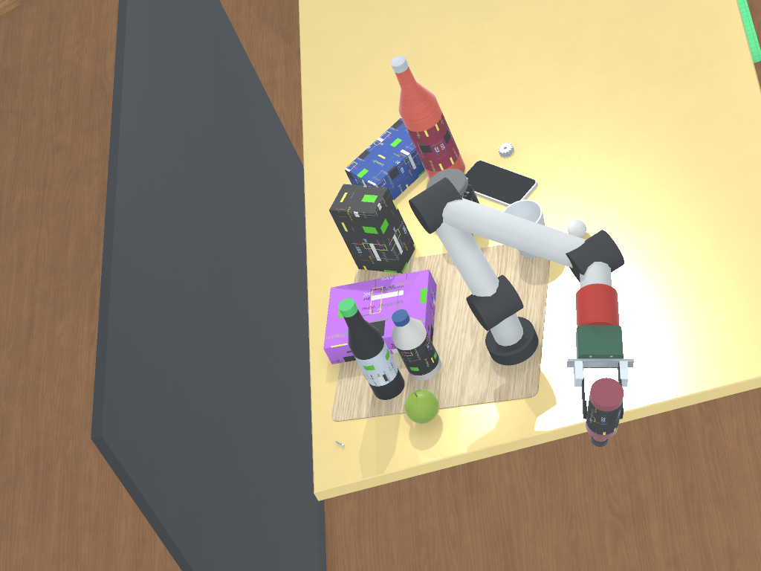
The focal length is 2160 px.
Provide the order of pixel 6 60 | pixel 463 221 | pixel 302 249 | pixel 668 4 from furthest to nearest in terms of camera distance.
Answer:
pixel 6 60, pixel 302 249, pixel 668 4, pixel 463 221

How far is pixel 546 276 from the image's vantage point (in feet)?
13.100

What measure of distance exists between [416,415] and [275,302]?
4.178 feet

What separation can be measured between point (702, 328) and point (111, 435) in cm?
104.6

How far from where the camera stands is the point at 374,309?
4.017 meters

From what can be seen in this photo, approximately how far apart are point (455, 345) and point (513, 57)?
772mm

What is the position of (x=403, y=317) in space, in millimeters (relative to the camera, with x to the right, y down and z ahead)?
(42, 56, 3836)

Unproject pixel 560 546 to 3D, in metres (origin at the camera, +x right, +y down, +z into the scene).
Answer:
(0.389, 0.563, 4.671)

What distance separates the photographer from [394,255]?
4093 millimetres

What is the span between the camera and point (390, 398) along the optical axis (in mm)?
3915

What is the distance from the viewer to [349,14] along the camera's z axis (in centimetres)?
472.9

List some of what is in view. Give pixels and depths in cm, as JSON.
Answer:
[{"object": "box", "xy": [388, 162], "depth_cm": 425.6}]

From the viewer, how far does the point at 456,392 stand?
3.873 meters

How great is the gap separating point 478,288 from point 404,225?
14.71 inches

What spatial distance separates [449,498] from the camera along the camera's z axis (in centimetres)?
486.5

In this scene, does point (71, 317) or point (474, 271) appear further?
point (71, 317)

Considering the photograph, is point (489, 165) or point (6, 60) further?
point (6, 60)

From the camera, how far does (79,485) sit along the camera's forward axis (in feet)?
17.329
